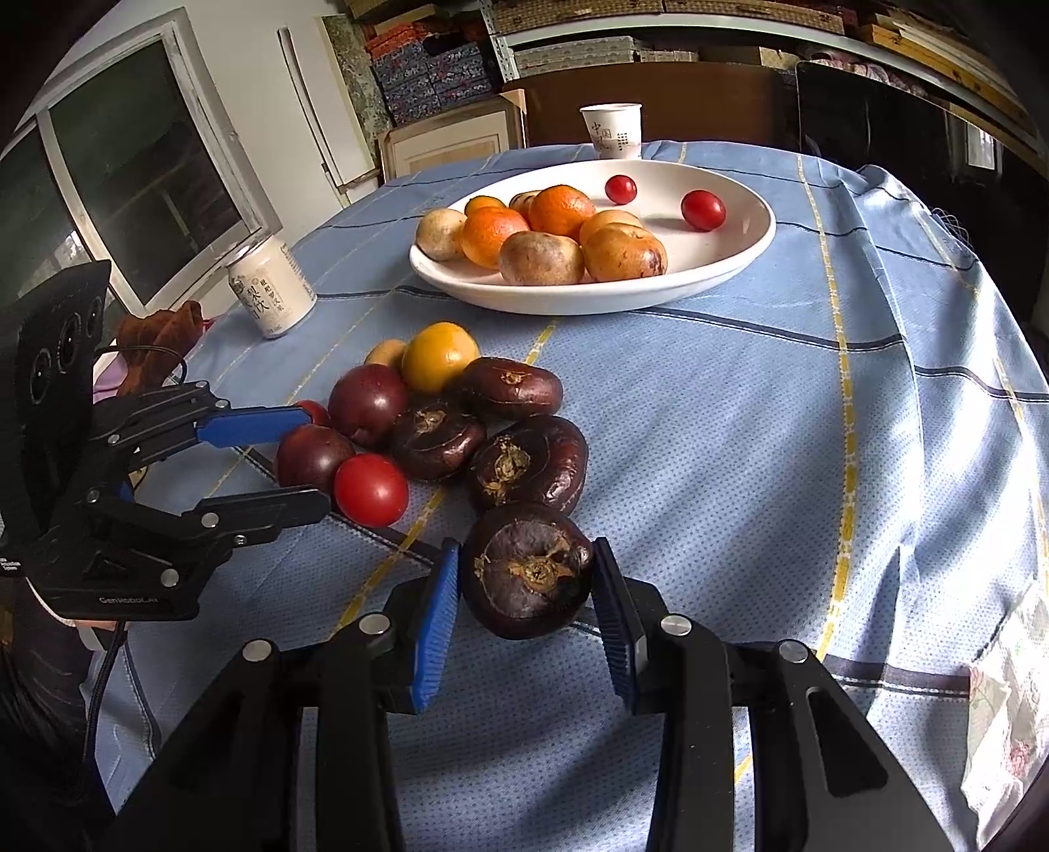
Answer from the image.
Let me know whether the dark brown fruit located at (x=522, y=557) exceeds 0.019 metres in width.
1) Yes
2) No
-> 1) Yes
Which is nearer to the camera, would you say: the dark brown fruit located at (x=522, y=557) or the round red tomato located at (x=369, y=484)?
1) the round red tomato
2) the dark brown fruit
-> 2) the dark brown fruit
